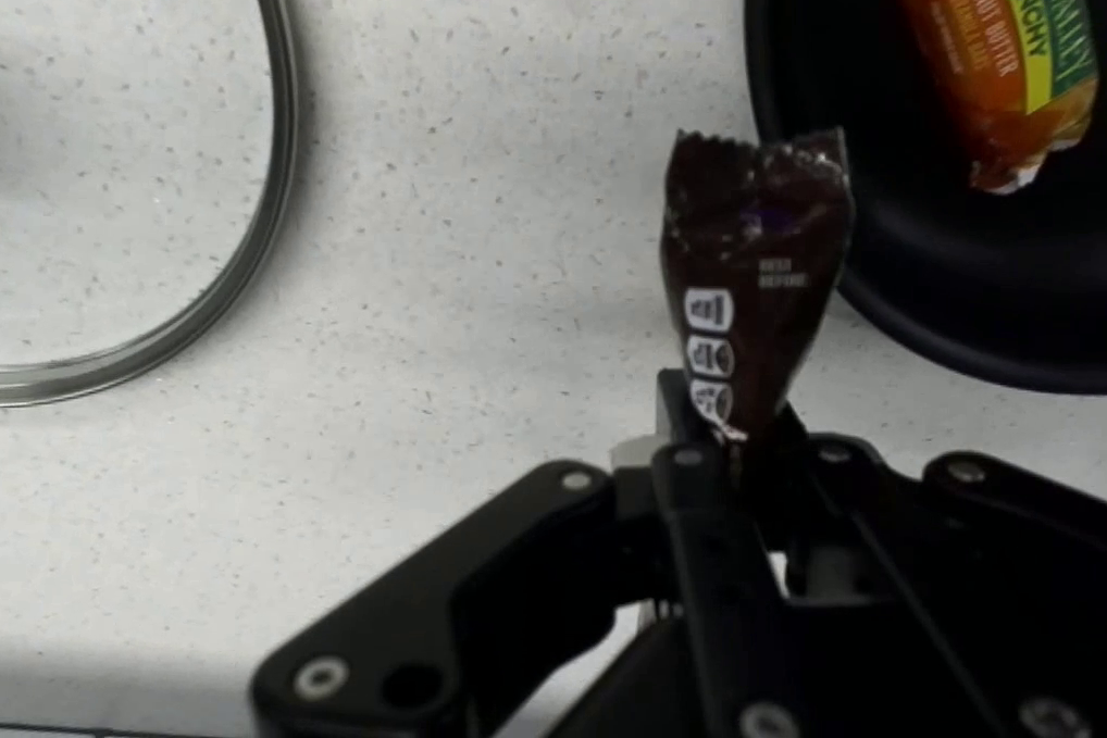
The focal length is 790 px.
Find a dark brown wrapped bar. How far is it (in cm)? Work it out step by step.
Pixel: (755, 239)
Edges: (755, 145), (761, 436)
Span in pixels = √((761 − 755)² + (436 − 145)²) = 291 px
Physical span ≈ 5.0 cm
Distance from the camera = focal length × physical span / span in pixels = 790 × 5.0 / 291 = 13.6 cm
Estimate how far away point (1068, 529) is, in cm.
10.7
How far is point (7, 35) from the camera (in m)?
0.246
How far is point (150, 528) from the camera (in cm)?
36.9
